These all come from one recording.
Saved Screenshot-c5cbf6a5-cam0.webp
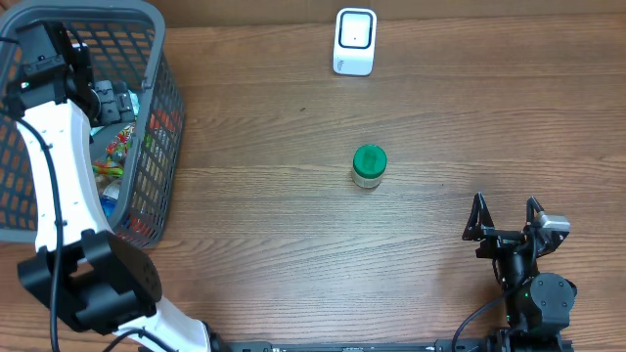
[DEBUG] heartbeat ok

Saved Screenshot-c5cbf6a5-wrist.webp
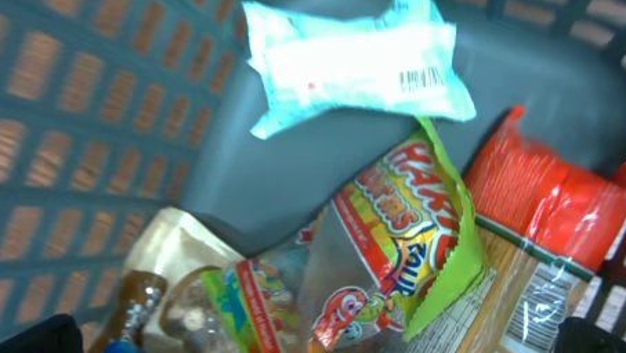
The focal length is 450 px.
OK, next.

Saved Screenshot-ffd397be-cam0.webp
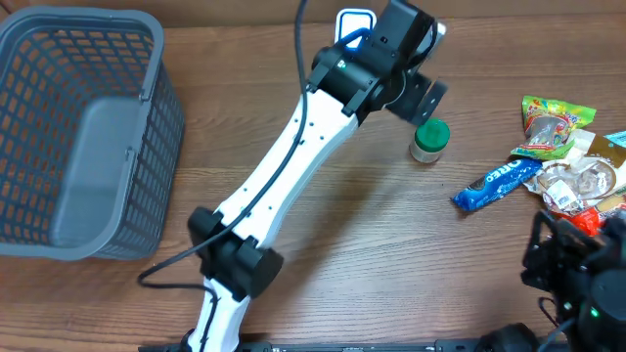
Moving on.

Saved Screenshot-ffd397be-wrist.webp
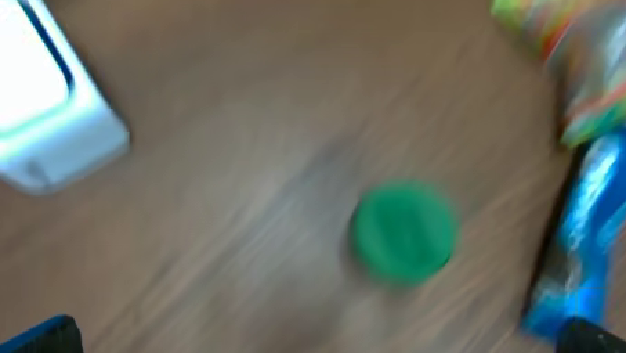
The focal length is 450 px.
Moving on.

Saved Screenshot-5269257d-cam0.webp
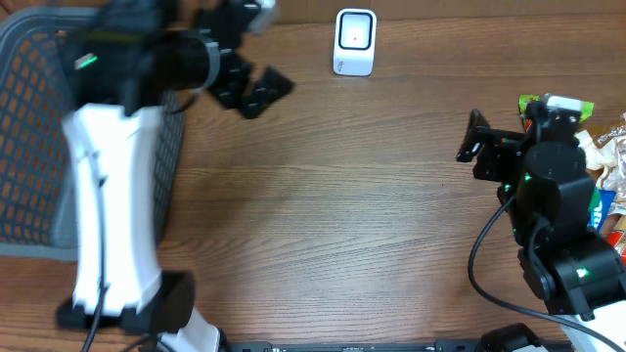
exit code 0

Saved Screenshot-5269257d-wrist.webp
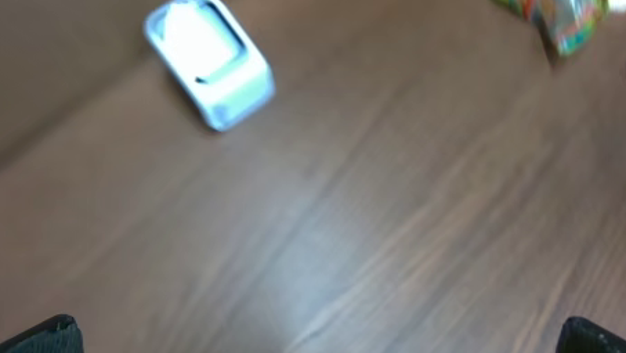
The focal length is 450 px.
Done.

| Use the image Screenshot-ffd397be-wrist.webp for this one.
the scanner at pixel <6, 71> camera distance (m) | 0.307 |
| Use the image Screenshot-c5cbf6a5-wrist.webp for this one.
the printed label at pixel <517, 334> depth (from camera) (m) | 0.205 |
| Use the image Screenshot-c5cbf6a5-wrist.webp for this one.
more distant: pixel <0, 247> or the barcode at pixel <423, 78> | barcode at pixel <423, 78> |
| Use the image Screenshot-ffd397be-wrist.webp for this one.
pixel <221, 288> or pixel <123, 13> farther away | pixel <123, 13> |
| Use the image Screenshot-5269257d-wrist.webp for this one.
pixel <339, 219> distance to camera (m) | 0.503 |
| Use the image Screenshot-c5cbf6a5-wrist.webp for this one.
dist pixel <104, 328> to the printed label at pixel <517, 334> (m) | 0.232 |
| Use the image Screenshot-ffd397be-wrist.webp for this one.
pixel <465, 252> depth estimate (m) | 0.362 |
